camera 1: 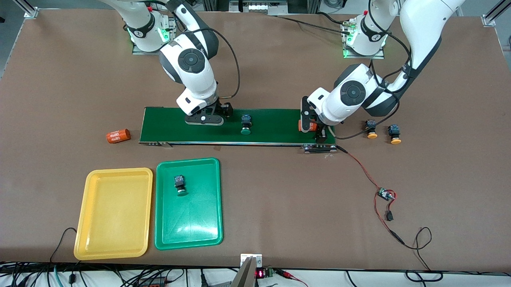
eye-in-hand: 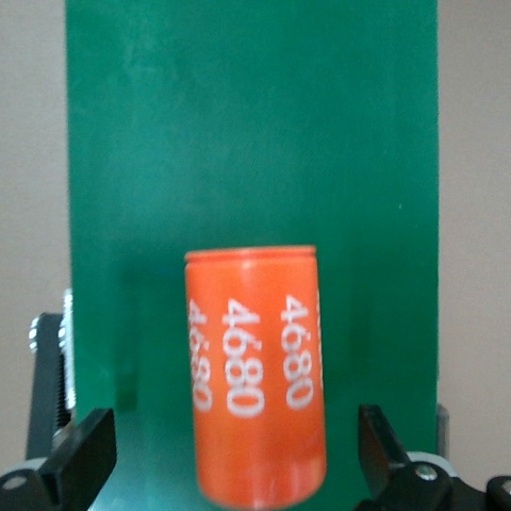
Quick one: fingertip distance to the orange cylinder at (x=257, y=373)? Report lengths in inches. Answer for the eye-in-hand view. Roughly 1.9 inches.
